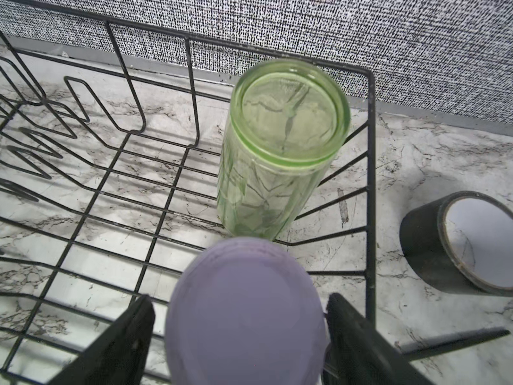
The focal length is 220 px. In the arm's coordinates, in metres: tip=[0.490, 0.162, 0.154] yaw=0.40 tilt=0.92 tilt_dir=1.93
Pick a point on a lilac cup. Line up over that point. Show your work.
Lilac cup: at (244, 333)
Spot straight below the gripper: (242, 309)
Offset right in the picture ≈ 0.000 m
Offset up in the picture ≈ -0.006 m
Picture right, in the arm's axes = (cos(yaw), sin(yaw)) = (cos(0.40), sin(0.40)) = (0.921, 0.389)
Picture up, in the arm's axes = (-sin(yaw), cos(yaw)) = (-0.389, 0.921)
Move = offset right × picture right + offset up × picture up = 0.000 × (0.921, 0.389) + (-0.006) × (-0.389, 0.921) = (0.002, -0.006) m
Target = tip + move = (0.490, 0.162) + (0.002, -0.006) = (0.492, 0.156) m
Distance to move = √(0.002² + (-0.006)²) = 0.006 m
Lined up to begin with (within 0.02 m)? 0.006 < 0.02, so yes
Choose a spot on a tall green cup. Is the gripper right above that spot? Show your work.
Tall green cup: at (276, 150)
Spot straight below the gripper: (242, 309)
Offset right in the picture ≈ 0.013 m
Offset up in the picture ≈ 0.060 m
Picture right, in the arm's axes = (cos(yaw), sin(yaw)) = (cos(0.40), sin(0.40)) = (0.921, 0.389)
Picture up, in the arm's axes = (-sin(yaw), cos(yaw)) = (-0.389, 0.921)
Move = offset right × picture right + offset up × picture up = 0.013 × (0.921, 0.389) + 0.060 × (-0.389, 0.921) = (-0.011, 0.060) m
Target = tip + move = (0.490, 0.162) + (-0.011, 0.060) = (0.479, 0.222) m
Distance to move = √((-0.011)² + 0.060²) = 0.061 m
Lined up (within 0.02 m)? 0.061 ≥ 0.02, so no
